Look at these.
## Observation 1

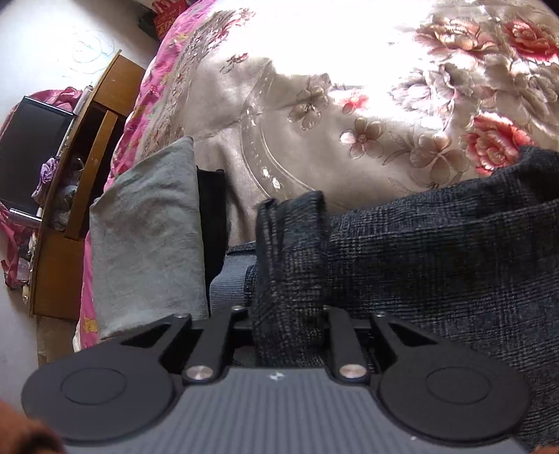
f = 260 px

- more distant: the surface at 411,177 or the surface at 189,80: The surface at 189,80
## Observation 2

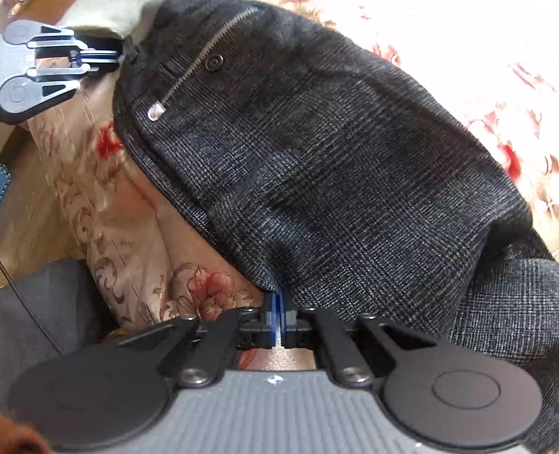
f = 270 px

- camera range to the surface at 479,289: 14.6 cm
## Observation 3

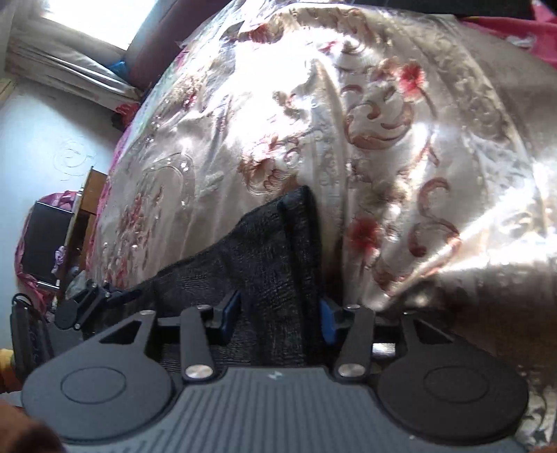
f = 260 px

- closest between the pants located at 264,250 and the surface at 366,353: The surface at 366,353
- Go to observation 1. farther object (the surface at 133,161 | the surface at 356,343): The surface at 133,161
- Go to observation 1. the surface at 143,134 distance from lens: 53.7 cm
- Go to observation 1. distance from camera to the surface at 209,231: 25.5 cm
